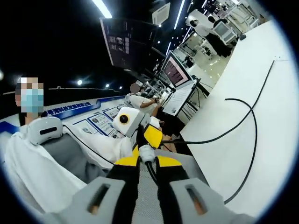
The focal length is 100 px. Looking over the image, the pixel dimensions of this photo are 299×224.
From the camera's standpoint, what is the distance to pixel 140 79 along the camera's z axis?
1.42 meters

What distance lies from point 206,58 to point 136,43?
4619mm

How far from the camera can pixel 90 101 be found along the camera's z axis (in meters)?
2.73

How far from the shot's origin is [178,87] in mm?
792

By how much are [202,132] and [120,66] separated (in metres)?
0.93

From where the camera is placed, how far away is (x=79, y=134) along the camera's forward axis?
0.32 metres

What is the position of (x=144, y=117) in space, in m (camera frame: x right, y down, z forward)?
(-0.013, 0.013, 0.237)

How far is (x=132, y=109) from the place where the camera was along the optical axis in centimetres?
23.9

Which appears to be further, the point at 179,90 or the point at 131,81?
the point at 131,81

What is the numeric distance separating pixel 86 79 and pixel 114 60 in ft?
8.11

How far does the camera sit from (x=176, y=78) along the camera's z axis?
71.8 centimetres

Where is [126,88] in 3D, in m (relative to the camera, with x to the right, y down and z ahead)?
(-1.196, -1.225, 4.932)

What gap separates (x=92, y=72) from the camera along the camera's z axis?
8.511 ft

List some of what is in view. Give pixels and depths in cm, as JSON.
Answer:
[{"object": "gland", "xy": [146, 152], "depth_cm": 11.8}]

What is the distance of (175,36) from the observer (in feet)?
13.68

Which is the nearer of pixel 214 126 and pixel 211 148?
pixel 211 148

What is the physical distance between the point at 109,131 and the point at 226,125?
2.27 metres

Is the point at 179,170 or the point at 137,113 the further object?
the point at 137,113
